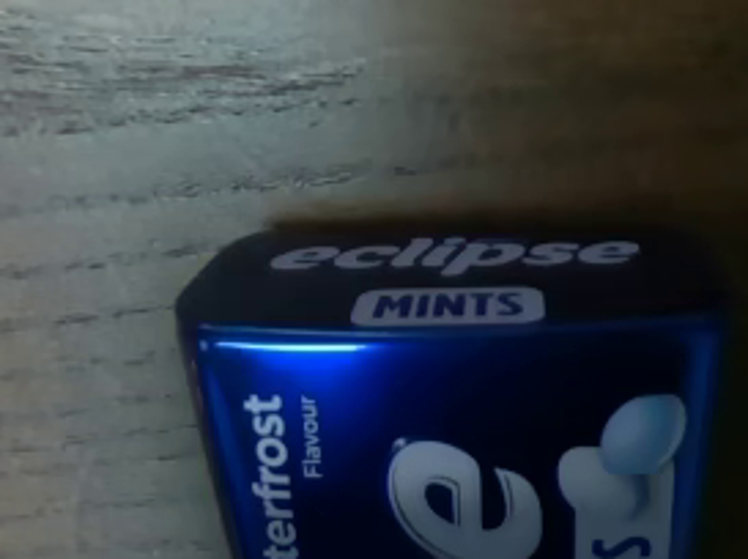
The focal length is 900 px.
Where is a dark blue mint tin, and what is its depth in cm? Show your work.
Pixel: (458, 379)
Edges: (226, 516), (694, 516)
Apparent span = 694 − 226 = 468 px
Real span ≈ 3.3 cm
Distance = focal length × real span ÷ apparent span = 900 × 3.3 ÷ 468 = 6.3 cm
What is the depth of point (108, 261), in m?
0.081
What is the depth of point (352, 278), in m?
0.067
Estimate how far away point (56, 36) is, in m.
0.073
